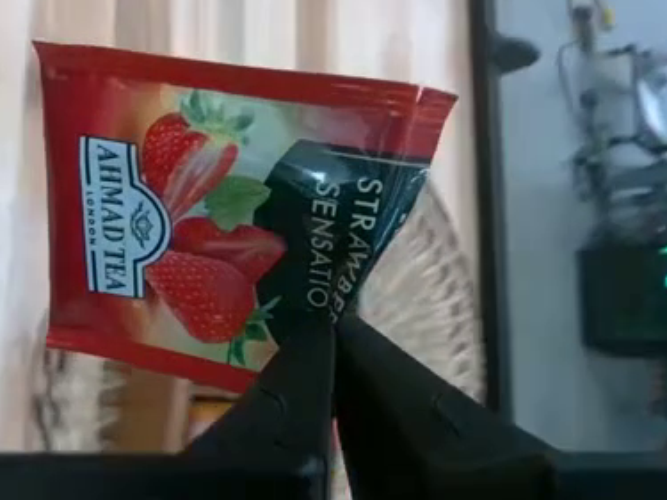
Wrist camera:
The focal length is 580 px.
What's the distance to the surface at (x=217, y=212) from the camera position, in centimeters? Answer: About 10.4 centimeters
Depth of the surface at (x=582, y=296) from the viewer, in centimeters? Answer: About 268.5 centimeters
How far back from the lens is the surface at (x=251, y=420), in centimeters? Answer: About 6.5 centimeters
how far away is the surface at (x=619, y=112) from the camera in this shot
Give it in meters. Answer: About 3.164 meters
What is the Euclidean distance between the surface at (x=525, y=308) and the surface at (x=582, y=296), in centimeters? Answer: About 48.2 centimeters
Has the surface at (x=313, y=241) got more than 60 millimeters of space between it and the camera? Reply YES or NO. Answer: YES
